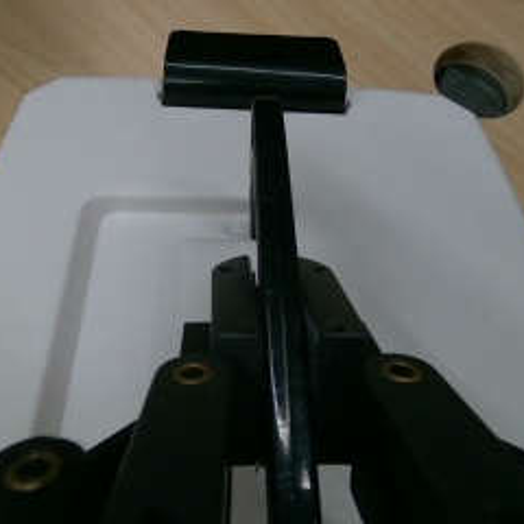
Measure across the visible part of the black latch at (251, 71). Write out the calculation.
Actual size ≈ 6.7 cm
Opposite edges: (165, 68), (346, 76)
Apparent size = √((346 - 165)² + (76 - 68)²) = 181 px
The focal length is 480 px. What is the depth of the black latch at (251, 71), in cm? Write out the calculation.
Distance = focal length · actual size / apparent size = 480 · 6.7 / 181 = 17.8 cm
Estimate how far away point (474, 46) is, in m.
0.257
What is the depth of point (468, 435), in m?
0.057
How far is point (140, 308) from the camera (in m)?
0.161
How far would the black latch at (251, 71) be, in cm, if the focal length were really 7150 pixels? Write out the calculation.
Distance = focal length · actual size / apparent size = 7150 · 6.7 / 181 = 264.7 cm
